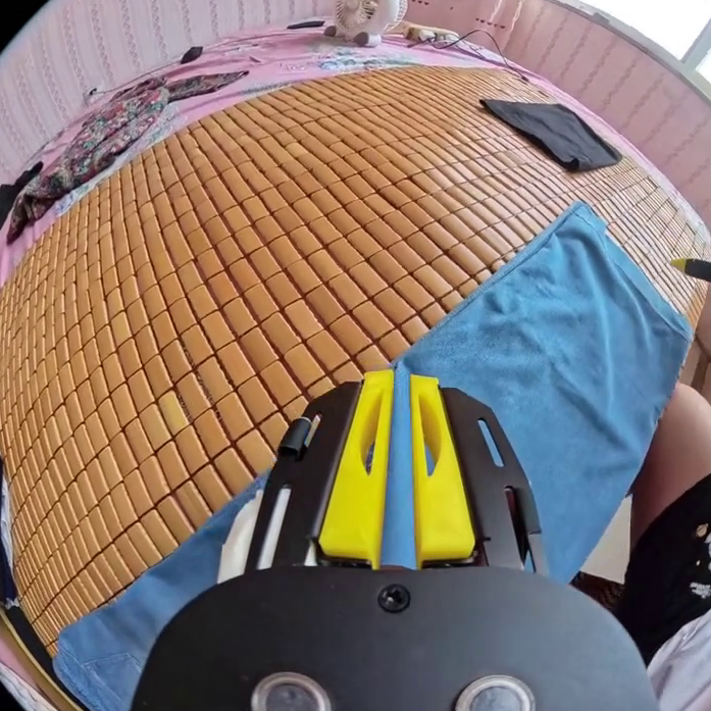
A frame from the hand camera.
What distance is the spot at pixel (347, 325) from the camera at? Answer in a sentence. I'd estimate 26.9 cm.
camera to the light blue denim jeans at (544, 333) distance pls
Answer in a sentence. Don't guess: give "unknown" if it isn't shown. The light blue denim jeans at (544, 333) sits about 25.1 cm away.
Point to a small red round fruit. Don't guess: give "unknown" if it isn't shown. unknown
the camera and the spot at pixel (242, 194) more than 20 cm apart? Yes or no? yes
